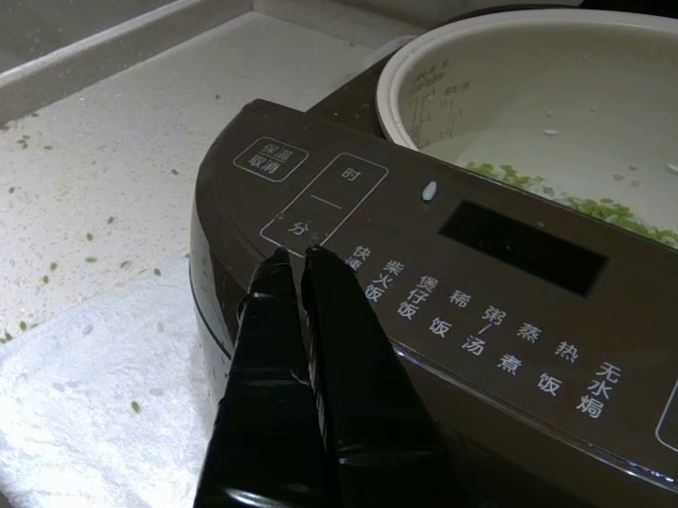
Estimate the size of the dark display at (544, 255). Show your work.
True size ~ 4.2 cm
Endpoints: (451, 216), (596, 277)
Size in pixels = sqrt((596 - 451)**2 + (277 - 216)**2) = 157 px
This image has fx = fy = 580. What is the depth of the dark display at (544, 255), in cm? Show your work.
Depth = focal length * true size / size in pixels = 580 * 4.2 / 157 = 15.5 cm
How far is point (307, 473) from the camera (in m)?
0.08
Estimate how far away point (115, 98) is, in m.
0.62
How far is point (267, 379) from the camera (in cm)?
9.5
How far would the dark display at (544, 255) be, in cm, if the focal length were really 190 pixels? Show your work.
Depth = focal length * true size / size in pixels = 190 * 4.2 / 157 = 5.1 cm
